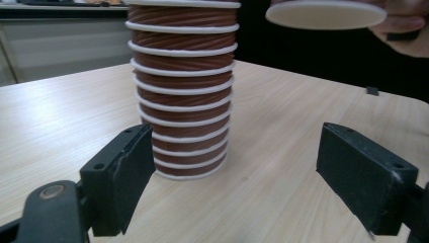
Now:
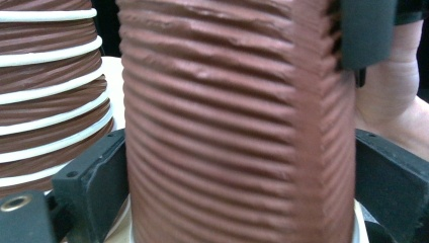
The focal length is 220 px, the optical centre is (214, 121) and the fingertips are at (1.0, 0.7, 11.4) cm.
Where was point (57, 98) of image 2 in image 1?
[214, 58]
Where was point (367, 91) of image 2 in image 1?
out of view
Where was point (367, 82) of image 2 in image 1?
out of view
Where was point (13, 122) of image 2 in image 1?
[192, 69]
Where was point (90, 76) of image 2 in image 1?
[229, 48]
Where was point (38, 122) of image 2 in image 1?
[203, 71]
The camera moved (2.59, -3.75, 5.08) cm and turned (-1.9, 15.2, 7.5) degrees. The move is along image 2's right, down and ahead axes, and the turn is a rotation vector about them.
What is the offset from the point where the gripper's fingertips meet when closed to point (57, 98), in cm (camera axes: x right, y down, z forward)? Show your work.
In image 1: (214, 58)
Lens distortion: small
Corrected for the turn = (214, 58) rotated by (1.9, -15.2, -7.5) degrees = (145, 52)
Shift in x = 145 - 57 = 88 px
Pixels from centre = 145 - 214 = -69 px
Depth = (focal length * move right - pixels from centre * move ahead) / shift = (220 * 2.59 - (-69) * 5.08) / 88 = (569.8 - (-350.52)) / 88 = 920.32 / 88 = 10.5 cm
Right of the camera = (x - centre x) * depth / focal length = (57 - 214) * 10.5 / 220 = -7.5 cm
Down from the camera = (y - centre y) * depth / focal length = (98 - 121) * 10.5 / 220 = -1.1 cm
From the fingertips = (right, down, depth) - fingertips = (-7.5, -1.1, 10.5) - (1.0, 0.7, 11.4) = (-8.5, -1.8, -0.9) cm
Is that point where the fingertips would close? no
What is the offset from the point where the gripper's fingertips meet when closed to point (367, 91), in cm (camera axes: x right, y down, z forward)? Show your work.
In image 1: out of view, so can't triangulate
Depth ≈ 14.1 cm
Right of the camera = (x - centre x) * depth / focal length = (367 - 214) * 14.1 / 220 = 9.8 cm
Down from the camera = (y - centre y) * depth / focal length = (91 - 121) * 14.1 / 220 = -1.9 cm
From the fingertips = (right, down, depth) - fingertips = (9.8, -1.9, 14.1) - (1.0, 0.7, 11.4) = (8.8, -2.6, 2.7) cm
Is that point where the fingertips would close? no
